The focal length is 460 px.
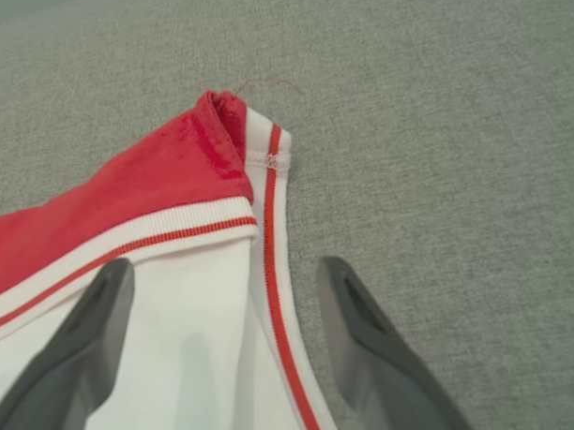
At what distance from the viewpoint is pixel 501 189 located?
162 mm

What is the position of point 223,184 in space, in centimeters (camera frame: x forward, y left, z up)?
(15.7, 2.2, 1.0)

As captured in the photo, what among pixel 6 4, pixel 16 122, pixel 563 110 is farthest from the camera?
pixel 6 4

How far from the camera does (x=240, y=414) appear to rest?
0.124 metres

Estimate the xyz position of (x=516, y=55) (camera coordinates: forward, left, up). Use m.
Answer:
(0.198, -0.088, 0.062)

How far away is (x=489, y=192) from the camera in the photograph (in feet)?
0.529

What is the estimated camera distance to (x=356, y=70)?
204mm

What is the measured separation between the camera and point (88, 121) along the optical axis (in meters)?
0.209

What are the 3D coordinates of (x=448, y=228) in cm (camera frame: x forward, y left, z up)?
(15.5, -5.0, -0.4)

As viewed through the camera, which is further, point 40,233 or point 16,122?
point 16,122

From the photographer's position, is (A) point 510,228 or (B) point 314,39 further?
(B) point 314,39

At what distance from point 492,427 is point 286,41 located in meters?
0.177

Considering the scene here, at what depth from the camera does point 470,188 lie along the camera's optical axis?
16.3 centimetres

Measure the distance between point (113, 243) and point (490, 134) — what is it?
0.446ft

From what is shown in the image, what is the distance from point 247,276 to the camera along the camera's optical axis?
0.468 ft

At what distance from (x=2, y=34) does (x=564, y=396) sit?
35.1 cm

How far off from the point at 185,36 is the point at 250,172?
0.117 m

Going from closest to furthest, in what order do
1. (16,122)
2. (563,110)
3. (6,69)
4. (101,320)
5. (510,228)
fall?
1. (101,320)
2. (510,228)
3. (563,110)
4. (16,122)
5. (6,69)

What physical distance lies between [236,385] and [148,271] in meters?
0.046

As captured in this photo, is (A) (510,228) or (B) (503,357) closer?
(B) (503,357)

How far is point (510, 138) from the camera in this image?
173 millimetres

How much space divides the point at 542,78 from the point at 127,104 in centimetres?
17.0

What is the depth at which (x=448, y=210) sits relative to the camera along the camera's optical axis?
159 millimetres
